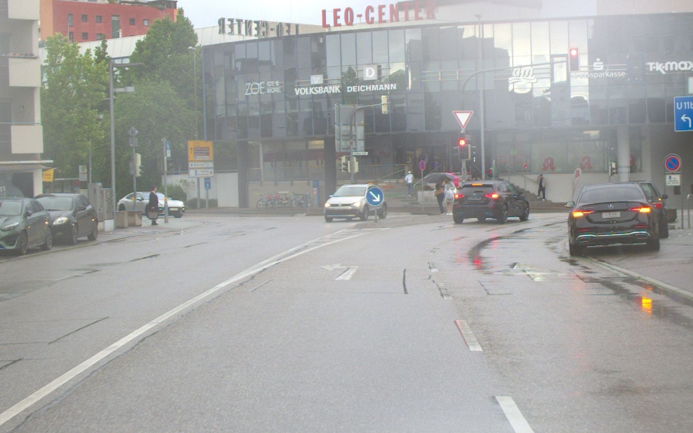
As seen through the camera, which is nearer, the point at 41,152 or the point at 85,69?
the point at 41,152

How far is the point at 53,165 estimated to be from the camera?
5992 cm

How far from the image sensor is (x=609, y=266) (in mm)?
26658

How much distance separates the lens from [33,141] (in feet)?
197

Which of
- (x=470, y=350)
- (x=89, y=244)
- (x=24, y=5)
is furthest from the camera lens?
(x=24, y=5)

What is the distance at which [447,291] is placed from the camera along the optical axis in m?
20.4

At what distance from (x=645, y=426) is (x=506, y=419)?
880 mm

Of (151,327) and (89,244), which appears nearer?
(151,327)

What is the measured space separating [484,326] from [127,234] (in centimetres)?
3138

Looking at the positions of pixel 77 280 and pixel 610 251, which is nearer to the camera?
pixel 77 280

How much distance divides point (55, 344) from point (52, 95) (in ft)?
160

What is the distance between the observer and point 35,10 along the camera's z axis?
60.1 metres

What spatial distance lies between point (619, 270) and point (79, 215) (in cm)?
2046

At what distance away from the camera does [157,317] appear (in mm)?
16605

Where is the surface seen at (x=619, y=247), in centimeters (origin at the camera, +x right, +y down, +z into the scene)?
(503, 56, 2683)

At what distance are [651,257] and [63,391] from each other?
62.2 ft

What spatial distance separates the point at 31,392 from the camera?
10.6m

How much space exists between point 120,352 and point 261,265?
552 inches

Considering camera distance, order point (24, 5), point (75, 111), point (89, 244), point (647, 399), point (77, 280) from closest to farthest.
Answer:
point (647, 399) < point (77, 280) < point (89, 244) < point (24, 5) < point (75, 111)

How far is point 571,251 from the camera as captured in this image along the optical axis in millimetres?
26996

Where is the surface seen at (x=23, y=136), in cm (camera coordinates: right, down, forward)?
(-1324, -324, 5968)

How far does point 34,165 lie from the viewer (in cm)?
5959

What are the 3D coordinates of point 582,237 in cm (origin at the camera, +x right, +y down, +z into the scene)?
(470, 42, 2897)
